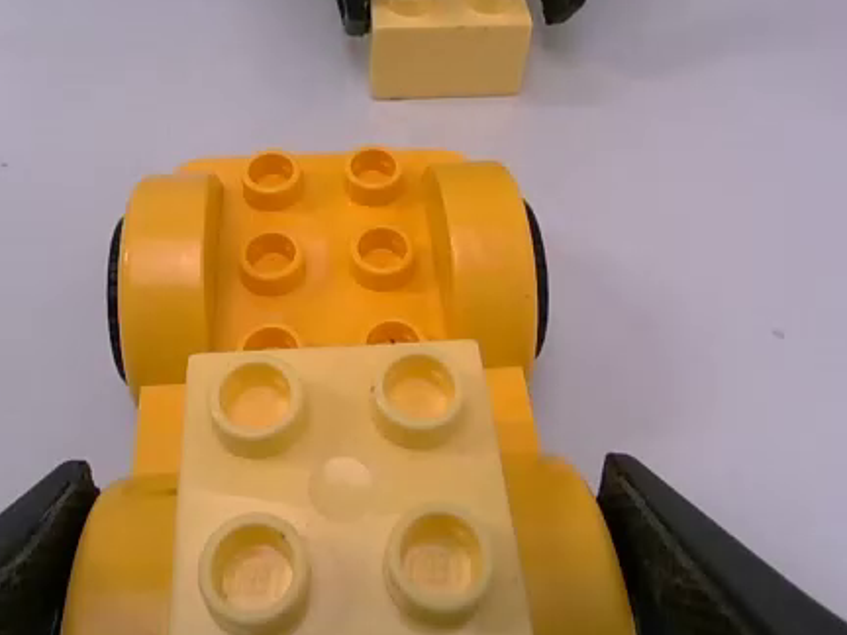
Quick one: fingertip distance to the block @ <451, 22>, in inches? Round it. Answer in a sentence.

The distance separating the block @ <451, 22> from the fingertips is 4 inches.

